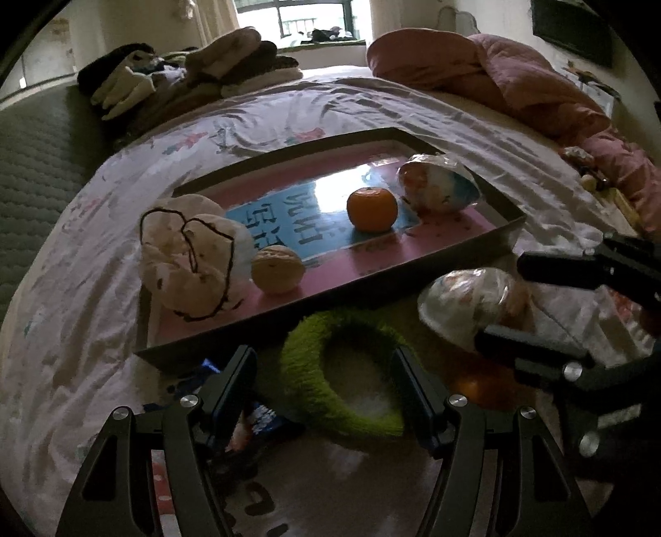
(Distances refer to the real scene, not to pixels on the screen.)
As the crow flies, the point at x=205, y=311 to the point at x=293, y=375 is 3.2 inches.
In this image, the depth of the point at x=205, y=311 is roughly 6.0 inches.
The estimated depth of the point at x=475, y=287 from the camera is 4.1 inches.
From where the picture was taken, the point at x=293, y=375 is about 4.3 inches away.
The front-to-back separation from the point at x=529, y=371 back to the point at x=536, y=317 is 2.7 inches.
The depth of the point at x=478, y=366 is 4.2 inches.
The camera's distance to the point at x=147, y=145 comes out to 20.1 inches.
